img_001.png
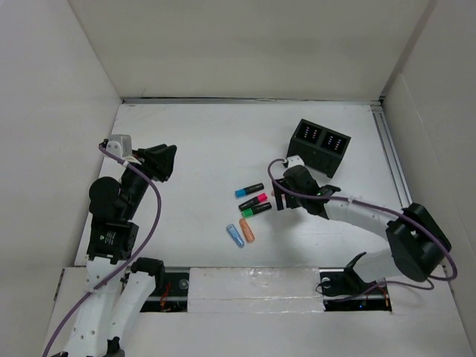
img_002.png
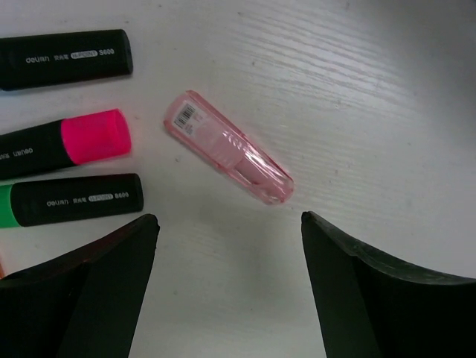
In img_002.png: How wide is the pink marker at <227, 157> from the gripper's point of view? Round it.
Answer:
Approximately 3 centimetres
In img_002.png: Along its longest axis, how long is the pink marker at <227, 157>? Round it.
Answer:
Approximately 9 centimetres
